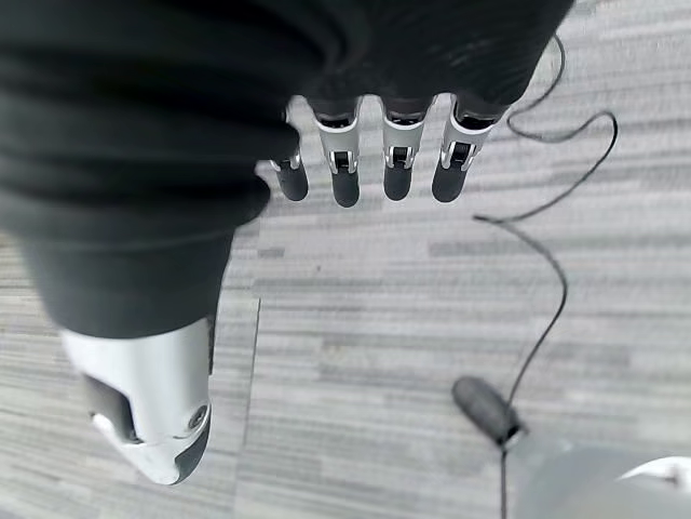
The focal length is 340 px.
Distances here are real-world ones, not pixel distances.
(1) Judging from the image, how far is the spot at (631,261) from the spot at (468,237)? Tell me briefly.
Solution: Just about 0.248 m.
(2) Compute the depth of the spot at (92,161) in camera coordinates. Tell me briefly.
Solution: It's roughly 0.045 m from the lens.
(3) Okay, the spot at (631,261) versus the spot at (222,334): which one's closer to the camera? Tell me briefly.
Solution: the spot at (631,261)
(4) What's the camera depth reading for the spot at (468,237)? Tell me briefly.
Solution: Approximately 0.631 m.
(5) Depth estimate for the spot at (468,469), please. Tell me briefly.
Solution: About 0.567 m.
(6) In three-dimensional space, how far apart are the spot at (651,142) and the spot at (468,469)? Tell me briefly.
Solution: It comes to 0.627 m.
(7) What's the range from the camera to the spot at (651,142)? Tell me briefly.
Solution: Close to 0.564 m.
